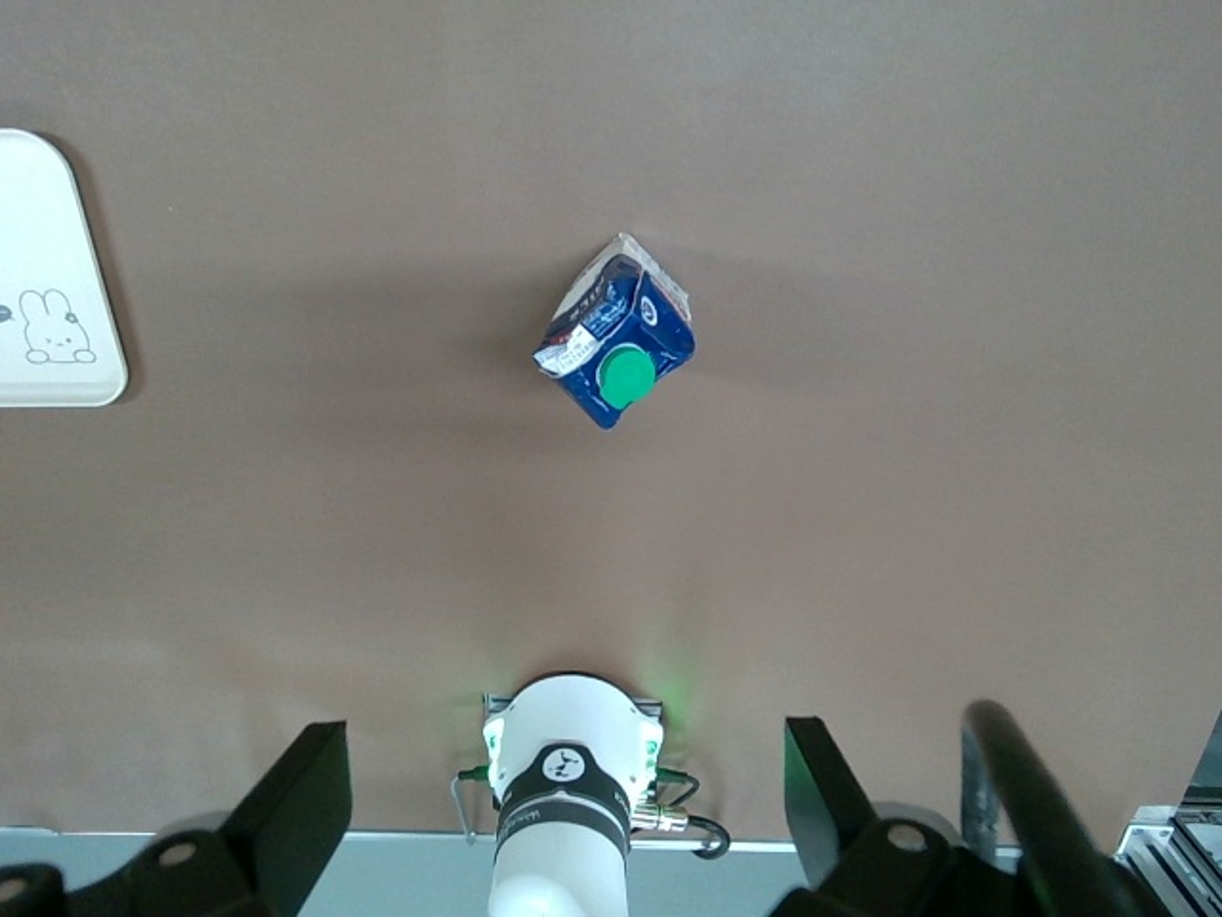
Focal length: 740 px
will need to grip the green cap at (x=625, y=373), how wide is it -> About 0.035 m across.
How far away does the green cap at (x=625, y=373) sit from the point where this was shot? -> The depth is 0.422 m.
